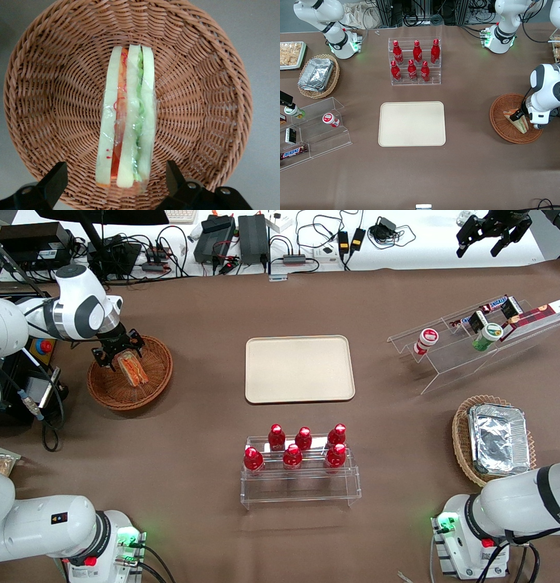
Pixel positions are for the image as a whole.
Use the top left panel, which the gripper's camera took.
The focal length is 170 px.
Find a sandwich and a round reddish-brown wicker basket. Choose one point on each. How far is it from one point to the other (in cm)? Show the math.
Sandwich: at (127, 126), depth ≈ 15.1 cm
Round reddish-brown wicker basket: at (205, 109), depth ≈ 22.9 cm
Difference in the image plane ≈ 10.0 cm
Depth difference = 22.9 - 15.1 = 7.8 cm
Distance = √(difference in the image plane² + depth difference²) = √(10.0² + 7.8²) = 12.7 cm
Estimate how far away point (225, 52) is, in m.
0.175
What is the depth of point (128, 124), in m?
0.151
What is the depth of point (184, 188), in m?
0.104
